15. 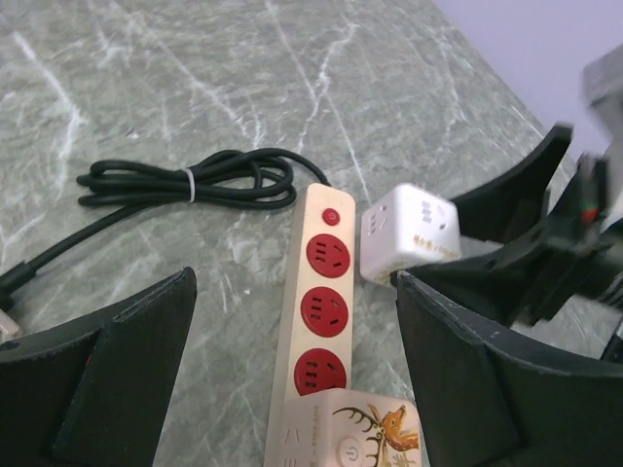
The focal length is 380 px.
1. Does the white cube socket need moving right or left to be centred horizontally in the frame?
left
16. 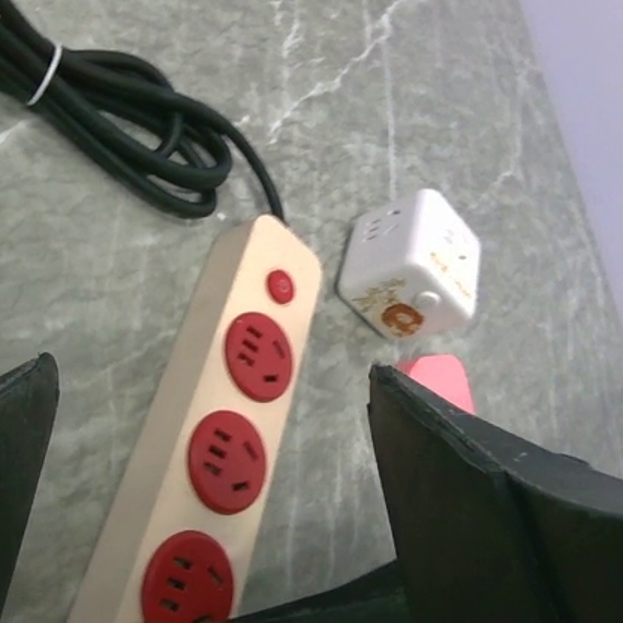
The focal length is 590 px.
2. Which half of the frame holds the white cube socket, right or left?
right
